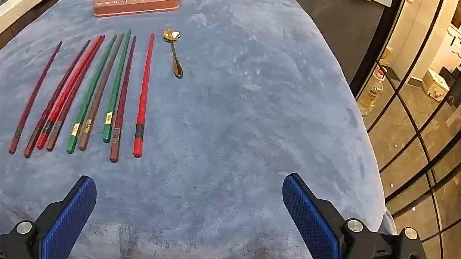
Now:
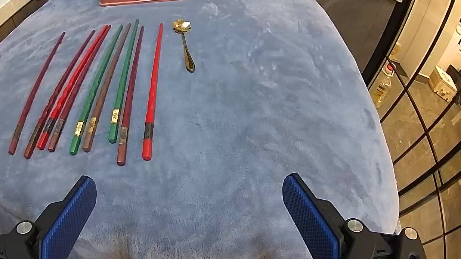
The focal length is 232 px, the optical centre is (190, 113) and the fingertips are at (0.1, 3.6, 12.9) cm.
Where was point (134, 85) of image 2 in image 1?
[127, 90]
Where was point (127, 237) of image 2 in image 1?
[118, 226]
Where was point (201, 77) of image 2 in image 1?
[188, 81]
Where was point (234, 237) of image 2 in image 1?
[218, 226]
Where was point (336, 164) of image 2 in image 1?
[317, 159]
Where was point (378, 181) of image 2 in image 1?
[361, 175]
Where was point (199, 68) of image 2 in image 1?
[186, 73]
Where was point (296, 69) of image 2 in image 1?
[279, 73]
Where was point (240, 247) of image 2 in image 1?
[224, 236]
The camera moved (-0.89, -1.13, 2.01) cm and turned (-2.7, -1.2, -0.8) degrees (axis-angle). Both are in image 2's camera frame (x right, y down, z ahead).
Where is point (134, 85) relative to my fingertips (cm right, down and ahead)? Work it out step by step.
Same point in image 1: (127, 90)
Lens distortion: small
With the camera's turn undone = (127, 90) rotated by (2.7, 1.2, 0.8) degrees = (132, 78)
Parallax in y = 78 - 85 = -7 px, too small to triangulate
Depth ≈ 27.4 cm
Right of the camera = (x - centre x) · depth / focal length = (134 - 190) · 27.4 / 232 = -6.6 cm
Down from the camera = (y - centre y) · depth / focal length = (85 - 113) · 27.4 / 232 = -3.3 cm
From the fingertips = (right, down, depth) - fingertips = (-6.6, -3.3, 27.4) - (0.1, 3.6, 12.9) = (-6.7, -6.9, 14.5) cm
Would the fingertips close on that exact spot? no
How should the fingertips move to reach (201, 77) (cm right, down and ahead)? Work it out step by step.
Same point in image 1: (188, 81)
Lens distortion: small
With the camera's turn undone = (188, 81) rotated by (2.7, 1.2, 0.8) degrees = (193, 70)
Parallax in x = 193 - 201 = -8 px, too small to triangulate
Depth ≈ 28.4 cm
Right of the camera = (x - centre x) · depth / focal length = (201 - 190) · 28.4 / 232 = 1.3 cm
Down from the camera = (y - centre y) · depth / focal length = (77 - 113) · 28.4 / 232 = -4.4 cm
From the fingertips = (right, down, depth) - fingertips = (1.3, -4.4, 28.4) - (0.1, 3.6, 12.9) = (1.2, -8.0, 15.5) cm
Would the fingertips close on that exact spot? no
